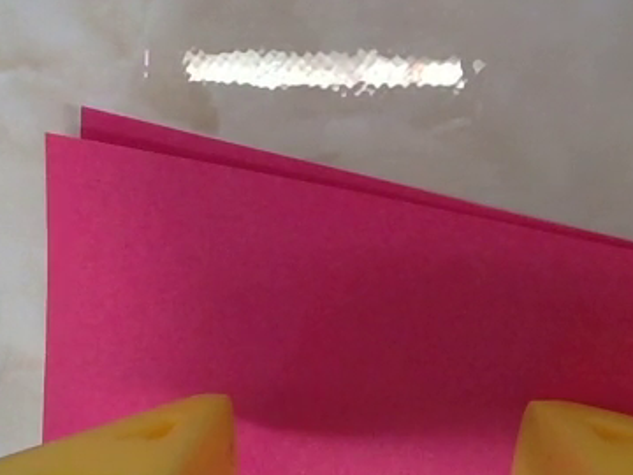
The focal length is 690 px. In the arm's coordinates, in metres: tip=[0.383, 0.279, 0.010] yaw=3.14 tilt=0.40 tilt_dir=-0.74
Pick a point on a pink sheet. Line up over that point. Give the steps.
Pink sheet: pixel (378, 324)
Going straight down, the gripper lands at: (393, 415)
Gap right in the picture ≈ -0.002 m
Gap up in the picture ≈ 0.014 m
Picture right, in the arm's axes = (cos(yaw), sin(yaw)) = (cos(3.14), sin(3.14)) = (-1.000, 0.002)
Picture up, in the arm's axes = (-sin(yaw), cos(yaw)) = (-0.002, -1.000)
Move = gap right × picture right + gap up × picture up = -0.002 × (-1.000, 0.002) + 0.014 × (-0.002, -1.000) = (0.002, -0.014) m
Target = tip + move = (0.383, 0.279) + (0.002, -0.014) = (0.385, 0.265) m
Length of the move = √(0.002² + (-0.014)²) = 0.014 m
Lined up already (within 0.02 m)? 0.014 < 0.02, so yes
